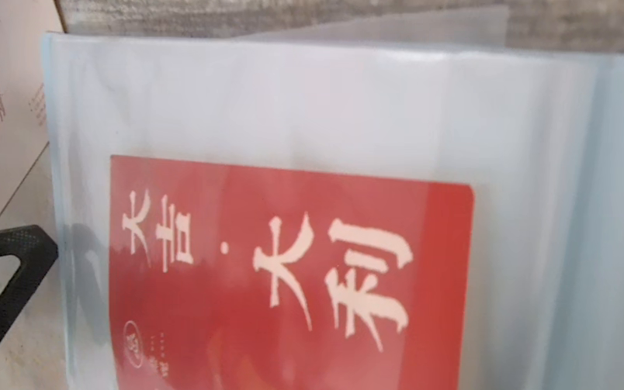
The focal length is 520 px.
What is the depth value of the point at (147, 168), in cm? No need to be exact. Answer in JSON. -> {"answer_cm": 16}
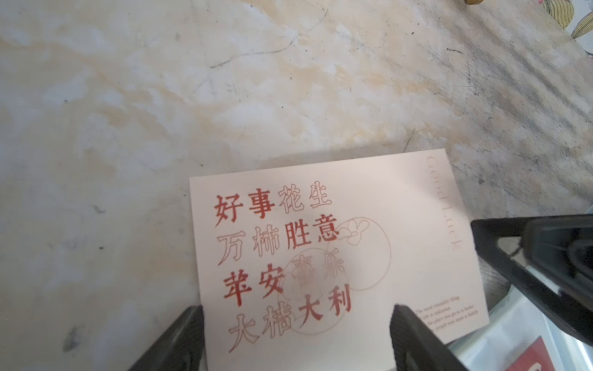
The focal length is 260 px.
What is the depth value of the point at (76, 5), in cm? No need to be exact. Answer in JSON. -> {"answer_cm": 10}
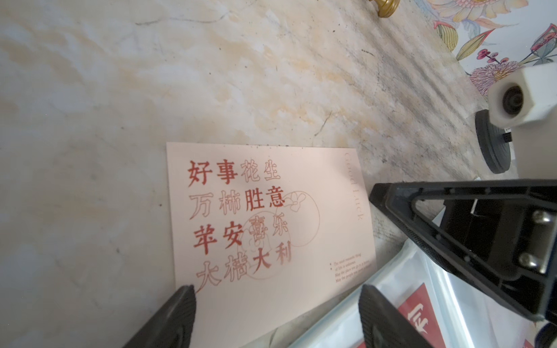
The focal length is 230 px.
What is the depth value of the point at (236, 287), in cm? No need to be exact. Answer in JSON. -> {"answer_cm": 11}
